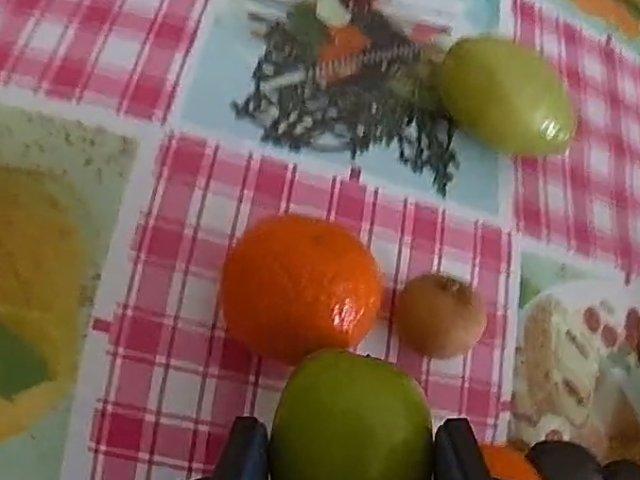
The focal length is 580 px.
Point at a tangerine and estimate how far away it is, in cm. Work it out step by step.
Position in the image: (299, 290)
Edge pixels: (224, 265), (376, 315)
Span in pixels = sqrt((376 - 224)^2 + (315 - 265)^2) = 160 px
Physical span: about 4.0 cm
Distance = focal length * physical span / span in pixels = 580 * 4.0 / 160 = 14.5 cm
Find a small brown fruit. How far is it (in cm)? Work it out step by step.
Position in the image: (441, 316)
Edge pixels: (395, 305), (484, 327)
Span in pixels = sqrt((484 - 395)^2 + (327 - 305)^2) = 92 px
Physical span: about 2.7 cm
Distance = focal length * physical span / span in pixels = 580 * 2.7 / 92 = 17.0 cm
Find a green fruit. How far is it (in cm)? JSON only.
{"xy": [352, 431], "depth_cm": 11.5}
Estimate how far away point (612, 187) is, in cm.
23.5
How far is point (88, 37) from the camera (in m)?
0.164
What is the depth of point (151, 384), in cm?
14.8
